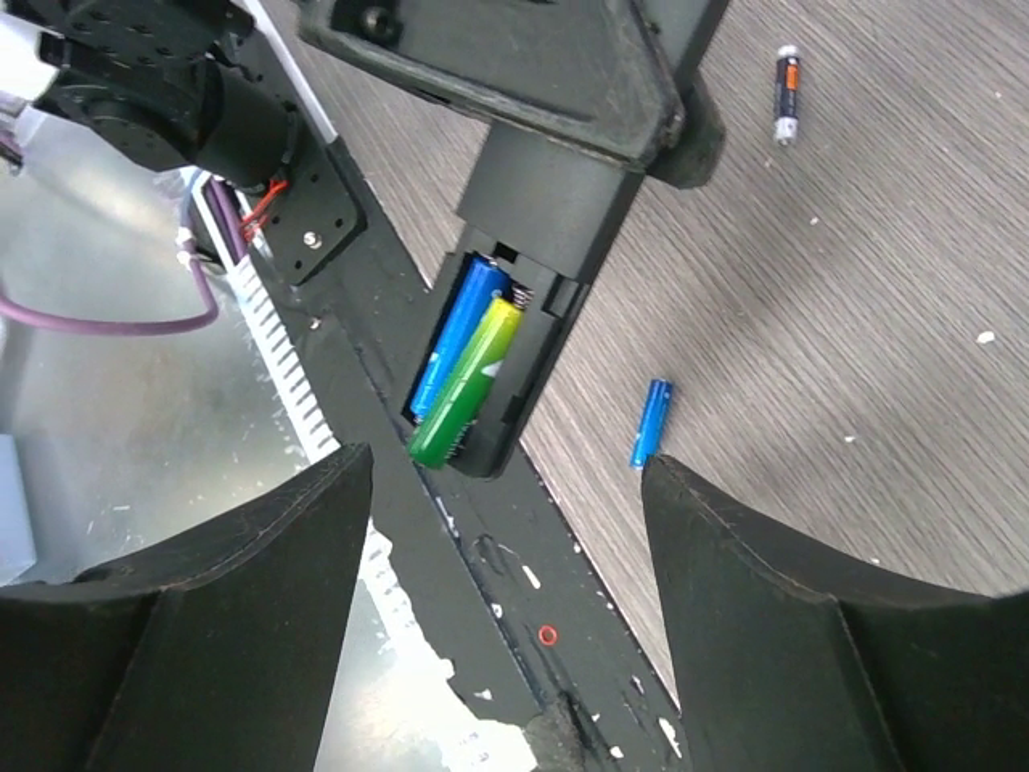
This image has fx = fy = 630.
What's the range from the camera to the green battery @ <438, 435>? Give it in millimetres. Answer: 148 mm.
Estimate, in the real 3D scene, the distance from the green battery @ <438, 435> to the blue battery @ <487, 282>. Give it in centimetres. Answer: 3.7 cm.
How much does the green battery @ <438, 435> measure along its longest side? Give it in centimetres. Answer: 4.3 cm.
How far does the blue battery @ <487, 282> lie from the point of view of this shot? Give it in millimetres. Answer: 146 mm.
